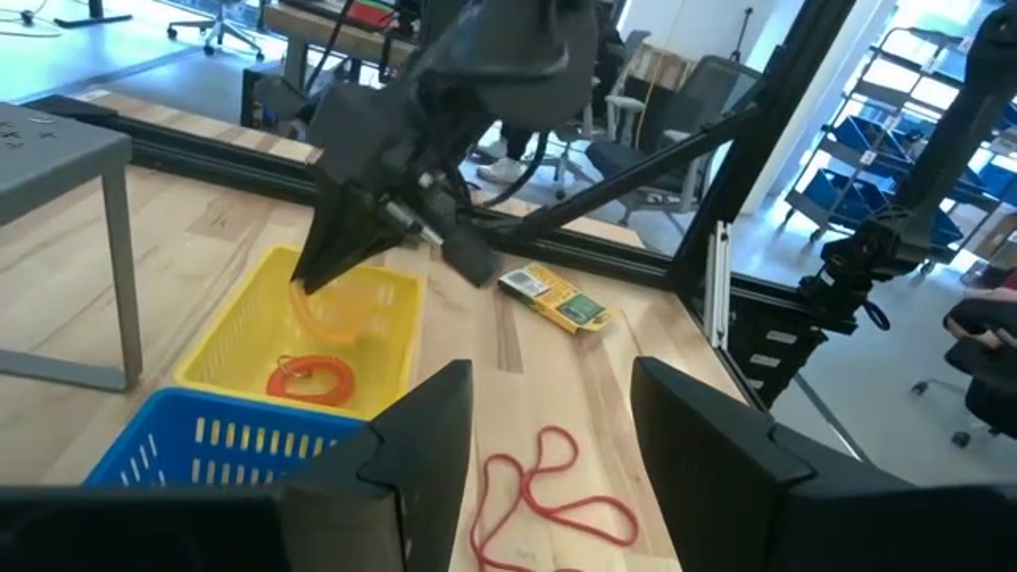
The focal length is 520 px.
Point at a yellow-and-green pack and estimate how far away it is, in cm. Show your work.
Location: (531, 283)
Opposite edges: (513, 272), (603, 328)
Apparent size = sqrt((603 - 513)^2 + (328 - 272)^2) = 106 px
Physical size ≈ 11.3 cm
Depth = focal length * physical size / apparent size = 520 * 11.3 / 106 = 55.4 cm
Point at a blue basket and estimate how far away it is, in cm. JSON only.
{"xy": [202, 437], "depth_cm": 25.2}
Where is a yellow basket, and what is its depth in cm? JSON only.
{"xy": [372, 301], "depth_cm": 39.4}
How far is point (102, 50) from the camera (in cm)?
316.1
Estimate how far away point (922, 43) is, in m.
3.60
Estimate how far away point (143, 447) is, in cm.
22.9
